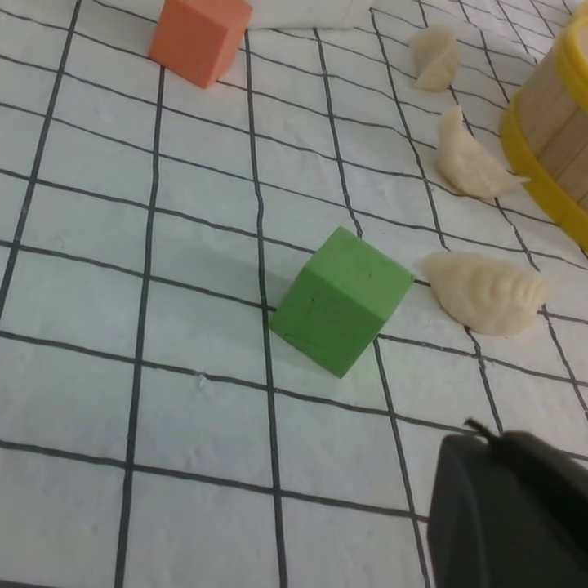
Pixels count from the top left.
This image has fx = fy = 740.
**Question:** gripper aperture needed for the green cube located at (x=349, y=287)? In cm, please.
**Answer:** Best guess: 3.4 centimetres.

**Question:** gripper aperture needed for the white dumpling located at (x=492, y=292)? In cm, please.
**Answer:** Best guess: 3.3 centimetres.

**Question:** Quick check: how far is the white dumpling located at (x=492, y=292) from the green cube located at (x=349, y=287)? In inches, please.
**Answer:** I'd say 3.7 inches.

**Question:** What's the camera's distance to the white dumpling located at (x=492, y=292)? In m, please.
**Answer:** I'd estimate 0.319 metres.

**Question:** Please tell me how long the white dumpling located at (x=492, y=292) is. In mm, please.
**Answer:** Around 48 millimetres, longest side.

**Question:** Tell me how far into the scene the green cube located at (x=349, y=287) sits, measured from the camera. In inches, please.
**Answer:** It's roughly 10.2 inches from the lens.

